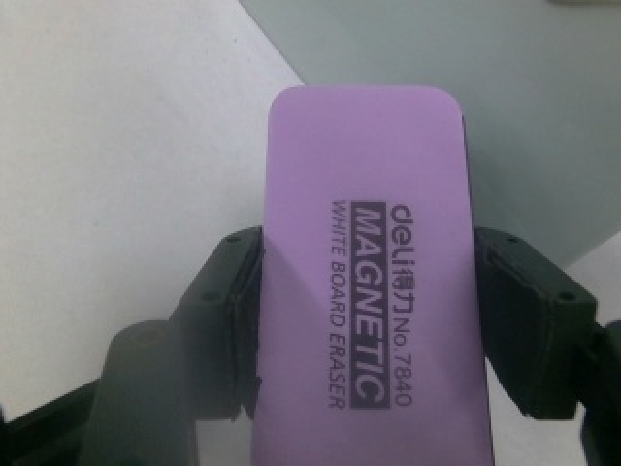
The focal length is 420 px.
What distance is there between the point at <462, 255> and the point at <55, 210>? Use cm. About 14.7 cm apart.
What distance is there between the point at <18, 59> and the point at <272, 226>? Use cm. About 18.2 cm apart.
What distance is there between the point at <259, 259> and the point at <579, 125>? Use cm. About 9.1 cm apart.
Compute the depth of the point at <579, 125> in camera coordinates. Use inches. Looks like 4.2 in.
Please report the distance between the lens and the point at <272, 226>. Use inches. It's 3.4 in away.
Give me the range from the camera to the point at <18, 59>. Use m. Somewhere near 0.195 m.
